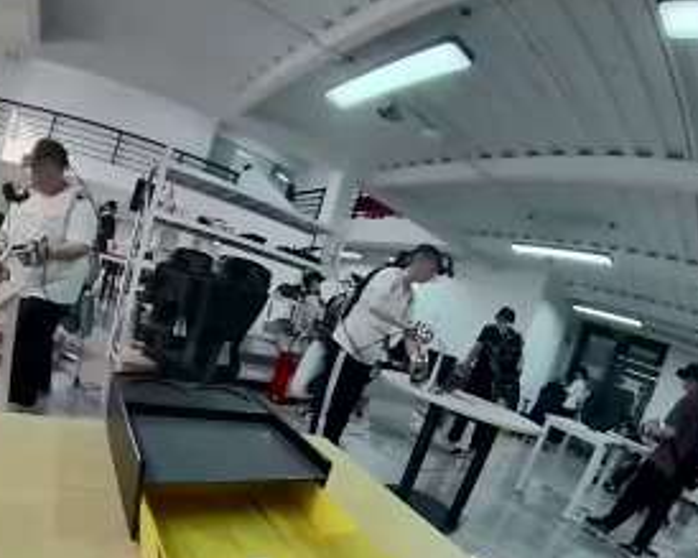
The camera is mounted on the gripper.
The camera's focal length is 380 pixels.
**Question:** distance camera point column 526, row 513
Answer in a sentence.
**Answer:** The camera sees point column 526, row 513 at a depth of 6.37 m.

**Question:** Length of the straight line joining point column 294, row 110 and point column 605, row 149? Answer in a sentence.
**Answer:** The actual distance between point column 294, row 110 and point column 605, row 149 is close to 6.88 m.

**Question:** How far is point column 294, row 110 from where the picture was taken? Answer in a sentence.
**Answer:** The distance from the camera to point column 294, row 110 is 9.71 m.

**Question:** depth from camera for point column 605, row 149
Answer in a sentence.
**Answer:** The photo places point column 605, row 149 at a depth of 7.53 m.

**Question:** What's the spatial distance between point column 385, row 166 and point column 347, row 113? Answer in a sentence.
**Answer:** The distance separating point column 385, row 166 and point column 347, row 113 is roughly 2.72 m.

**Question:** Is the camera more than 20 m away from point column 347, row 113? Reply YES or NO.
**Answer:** NO

